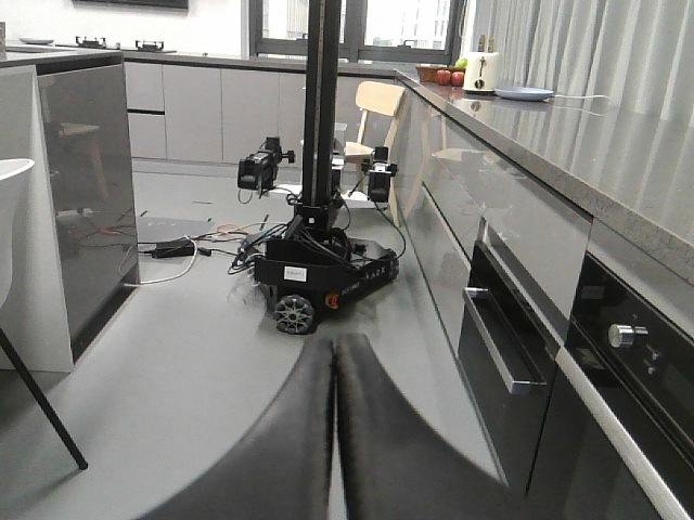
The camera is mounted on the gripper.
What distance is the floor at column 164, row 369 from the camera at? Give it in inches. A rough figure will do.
Depth: 67 in.
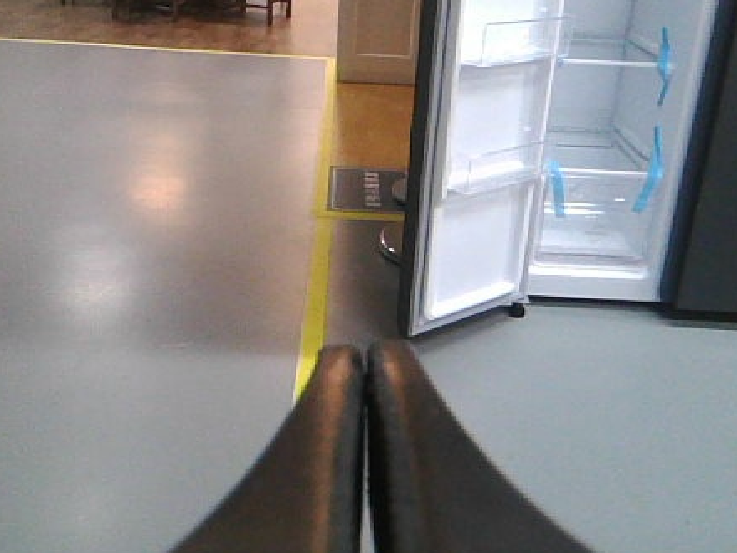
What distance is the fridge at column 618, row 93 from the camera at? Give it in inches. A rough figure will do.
Depth: 92 in.
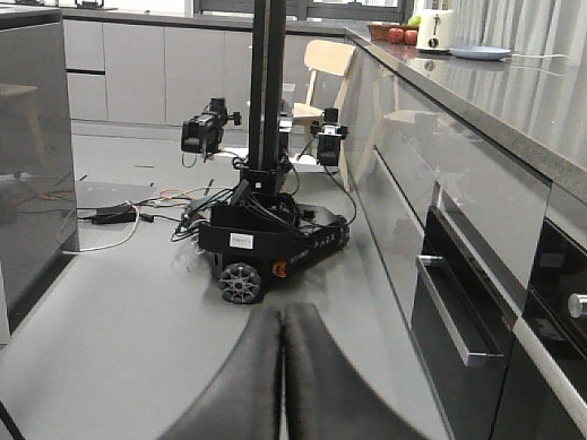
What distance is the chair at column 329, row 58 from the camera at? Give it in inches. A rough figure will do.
Depth: 121 in.
